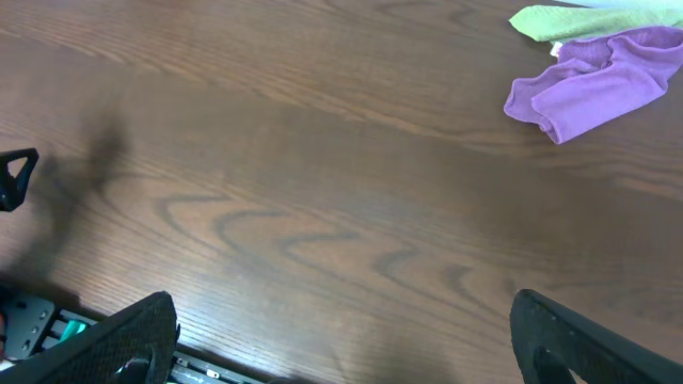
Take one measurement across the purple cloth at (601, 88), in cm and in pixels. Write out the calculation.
Physical size: about 13.4 cm
Opposite edges: (579, 40), (615, 118)
Size in pixels = sqrt((615 - 579)^2 + (118 - 40)^2) = 86 px
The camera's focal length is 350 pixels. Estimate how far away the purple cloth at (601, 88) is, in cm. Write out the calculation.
Depth = focal length * physical size / size in pixels = 350 * 13.4 / 86 = 54.5 cm
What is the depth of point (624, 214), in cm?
48.6
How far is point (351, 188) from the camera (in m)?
0.51
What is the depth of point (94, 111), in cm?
57.2
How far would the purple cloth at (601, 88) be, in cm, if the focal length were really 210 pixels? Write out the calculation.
Depth = focal length * physical size / size in pixels = 210 * 13.4 / 86 = 32.7 cm
